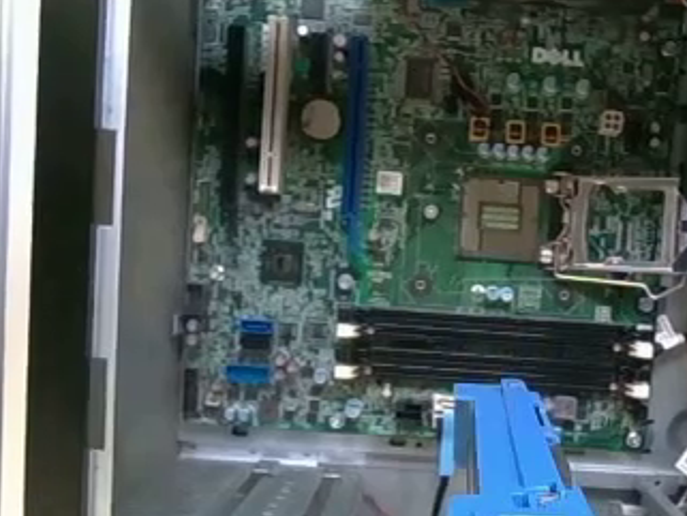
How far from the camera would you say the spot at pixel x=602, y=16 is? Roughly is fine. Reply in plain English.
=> Roughly 44 centimetres from the viewpoint.
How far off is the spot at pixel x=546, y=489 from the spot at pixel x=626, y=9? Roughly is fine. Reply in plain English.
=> I get 29 centimetres.
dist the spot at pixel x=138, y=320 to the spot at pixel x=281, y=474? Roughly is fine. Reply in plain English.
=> The distance is about 13 centimetres.
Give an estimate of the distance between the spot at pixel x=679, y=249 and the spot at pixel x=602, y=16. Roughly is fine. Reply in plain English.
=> Around 13 centimetres.
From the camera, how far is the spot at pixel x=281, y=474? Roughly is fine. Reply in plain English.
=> The depth is 43 centimetres.
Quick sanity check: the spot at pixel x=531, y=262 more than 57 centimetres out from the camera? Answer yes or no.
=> no
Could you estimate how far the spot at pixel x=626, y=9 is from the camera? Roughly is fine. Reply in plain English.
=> About 38 centimetres from the camera.
